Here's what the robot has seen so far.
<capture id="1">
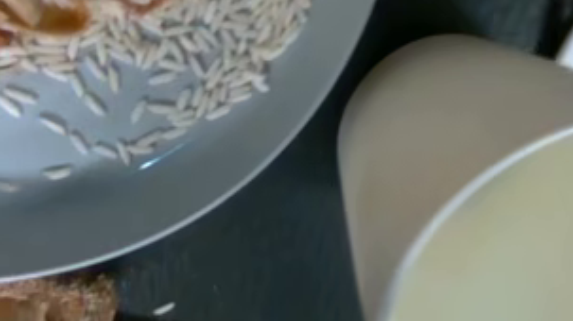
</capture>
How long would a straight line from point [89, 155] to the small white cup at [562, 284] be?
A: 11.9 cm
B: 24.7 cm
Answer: A
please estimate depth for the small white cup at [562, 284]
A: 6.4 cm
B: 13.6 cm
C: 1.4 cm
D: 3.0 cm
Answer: B
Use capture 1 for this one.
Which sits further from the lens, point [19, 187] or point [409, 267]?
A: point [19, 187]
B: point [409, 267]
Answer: A
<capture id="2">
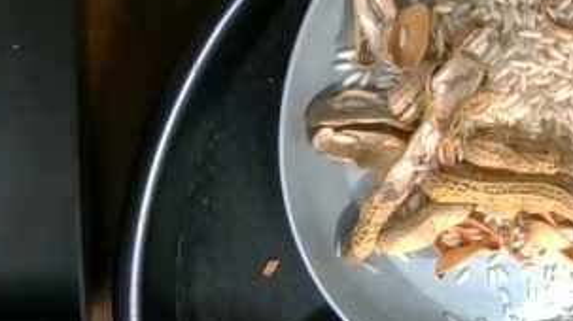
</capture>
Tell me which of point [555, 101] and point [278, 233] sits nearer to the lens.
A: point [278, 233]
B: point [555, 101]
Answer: B
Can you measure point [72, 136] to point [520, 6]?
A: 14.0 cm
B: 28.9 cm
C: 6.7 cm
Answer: A
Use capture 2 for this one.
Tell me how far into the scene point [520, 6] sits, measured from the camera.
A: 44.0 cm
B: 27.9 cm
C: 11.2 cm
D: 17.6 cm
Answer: D
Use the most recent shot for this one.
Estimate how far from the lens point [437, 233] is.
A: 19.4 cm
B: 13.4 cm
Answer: A
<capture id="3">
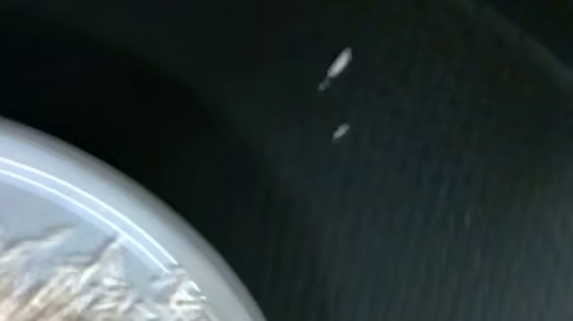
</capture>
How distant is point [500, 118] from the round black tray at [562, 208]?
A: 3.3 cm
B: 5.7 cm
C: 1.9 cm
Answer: A
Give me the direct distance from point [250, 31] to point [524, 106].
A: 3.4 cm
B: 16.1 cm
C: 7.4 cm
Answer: C
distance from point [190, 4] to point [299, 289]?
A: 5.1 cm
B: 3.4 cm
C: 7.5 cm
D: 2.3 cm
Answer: C
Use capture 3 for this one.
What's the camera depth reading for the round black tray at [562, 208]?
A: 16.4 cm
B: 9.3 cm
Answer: A
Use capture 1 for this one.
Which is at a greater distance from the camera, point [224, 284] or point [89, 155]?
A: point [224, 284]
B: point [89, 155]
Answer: A
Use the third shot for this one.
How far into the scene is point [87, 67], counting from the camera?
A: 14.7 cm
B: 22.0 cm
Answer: A
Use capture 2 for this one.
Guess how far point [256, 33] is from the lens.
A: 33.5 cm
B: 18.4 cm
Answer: B
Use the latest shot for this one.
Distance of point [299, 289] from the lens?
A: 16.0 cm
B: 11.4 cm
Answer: A
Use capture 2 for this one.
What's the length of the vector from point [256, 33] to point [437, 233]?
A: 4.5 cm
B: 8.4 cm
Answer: B
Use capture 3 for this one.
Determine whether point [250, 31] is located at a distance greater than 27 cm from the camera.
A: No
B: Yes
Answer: A
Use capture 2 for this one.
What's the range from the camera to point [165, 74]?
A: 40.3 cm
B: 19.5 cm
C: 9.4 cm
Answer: B
